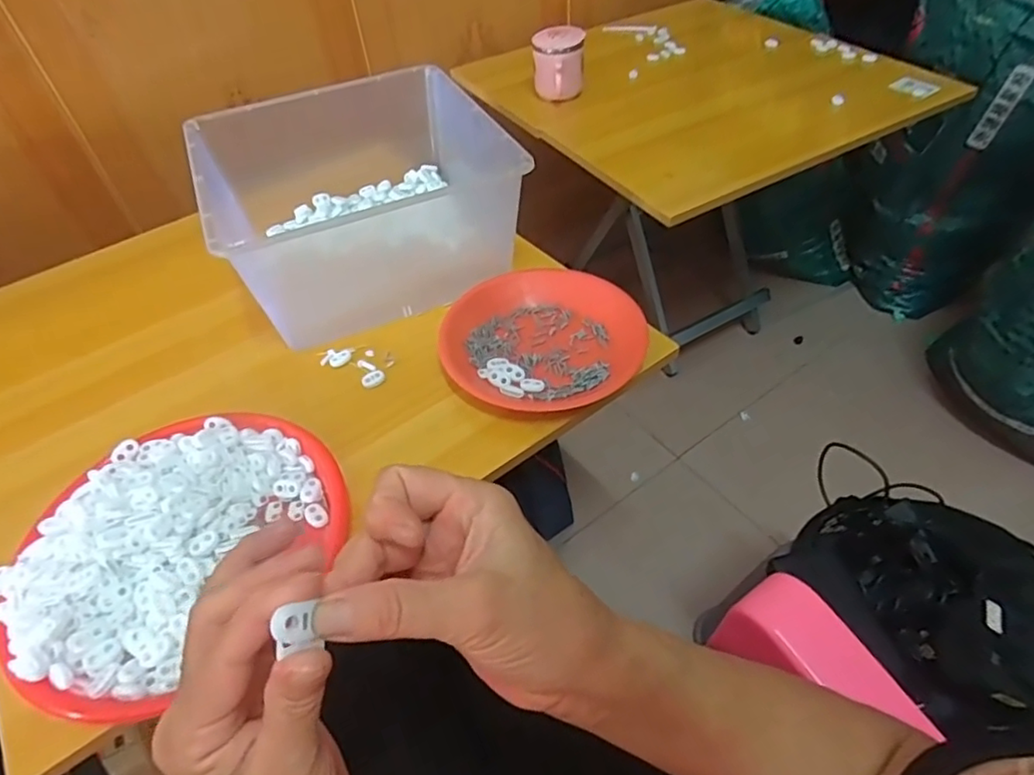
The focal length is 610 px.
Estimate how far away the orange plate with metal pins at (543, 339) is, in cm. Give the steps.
Edges: (438, 339), (648, 339)
Real size ≈ 20.7 cm
Apparent size = 648 - 438 = 210 px
Depth = focal length · real size / apparent size = 610 · 20.7 / 210 = 60.1 cm
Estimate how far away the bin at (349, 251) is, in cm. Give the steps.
Edges: (204, 240), (534, 165)
Real size ≈ 36.9 cm
Apparent size = √((534 - 204)² + (240 - 165)²) = 338 px
Depth = focal length · real size / apparent size = 610 · 36.9 / 338 = 66.6 cm
